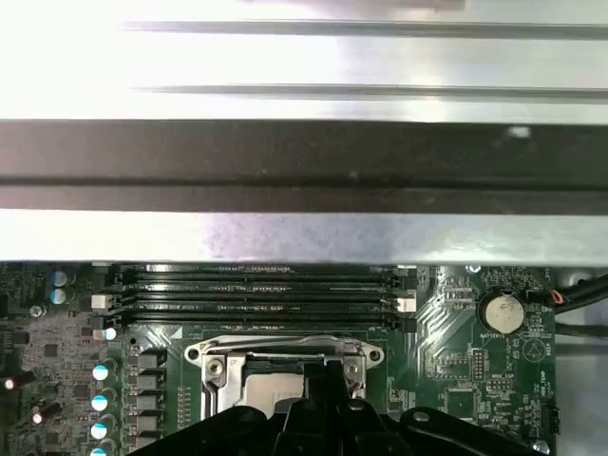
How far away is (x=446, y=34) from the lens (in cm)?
22.6

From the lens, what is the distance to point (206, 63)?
225mm

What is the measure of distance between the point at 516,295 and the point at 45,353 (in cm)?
24.5

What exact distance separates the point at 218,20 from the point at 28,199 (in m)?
0.215

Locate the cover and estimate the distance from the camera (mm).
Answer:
[284,353], 192 mm

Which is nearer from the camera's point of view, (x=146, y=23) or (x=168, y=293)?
(x=168, y=293)

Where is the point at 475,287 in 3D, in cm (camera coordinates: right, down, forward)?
(9.1, 2.9, 19.8)

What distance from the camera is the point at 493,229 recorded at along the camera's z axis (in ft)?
0.159

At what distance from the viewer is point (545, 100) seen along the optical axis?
228 mm

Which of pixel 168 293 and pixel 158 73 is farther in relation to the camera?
pixel 158 73

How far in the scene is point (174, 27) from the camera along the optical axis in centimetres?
22.4

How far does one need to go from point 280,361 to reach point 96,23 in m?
0.224

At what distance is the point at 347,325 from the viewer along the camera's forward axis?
0.194 m

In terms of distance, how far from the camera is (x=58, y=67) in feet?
0.734

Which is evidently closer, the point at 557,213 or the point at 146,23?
the point at 557,213

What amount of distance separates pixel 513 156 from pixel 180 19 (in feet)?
0.769

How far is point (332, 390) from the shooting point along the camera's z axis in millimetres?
126

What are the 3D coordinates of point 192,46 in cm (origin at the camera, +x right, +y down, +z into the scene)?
(-6.6, -11.1, 22.4)
